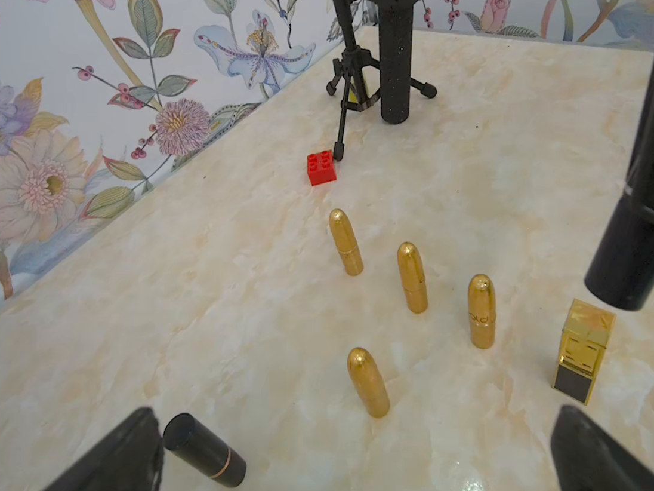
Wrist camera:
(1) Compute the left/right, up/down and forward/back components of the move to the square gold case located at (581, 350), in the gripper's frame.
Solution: Right by 13.2 cm, down by 9.2 cm, forward by 11.3 cm
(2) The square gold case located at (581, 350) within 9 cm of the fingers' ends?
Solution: No
